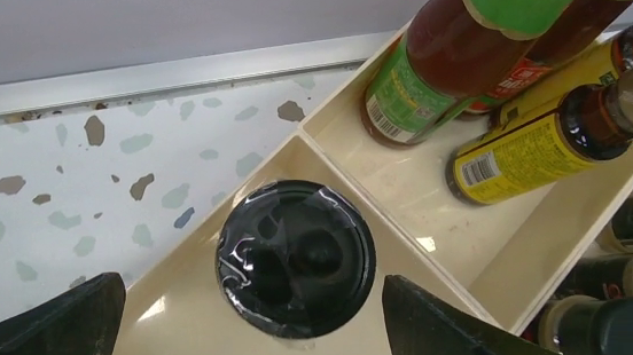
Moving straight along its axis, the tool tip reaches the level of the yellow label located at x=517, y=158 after 9.4 centimeters.
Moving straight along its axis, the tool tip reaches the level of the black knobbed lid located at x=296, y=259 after 1.8 centimeters.
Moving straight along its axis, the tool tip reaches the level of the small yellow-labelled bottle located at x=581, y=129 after 7.7 centimeters.
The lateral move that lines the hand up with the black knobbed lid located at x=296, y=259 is 1.6 centimeters right.
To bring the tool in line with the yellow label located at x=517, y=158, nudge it right.
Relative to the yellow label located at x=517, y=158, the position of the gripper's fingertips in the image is lower.
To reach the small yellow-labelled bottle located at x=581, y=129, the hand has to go right.
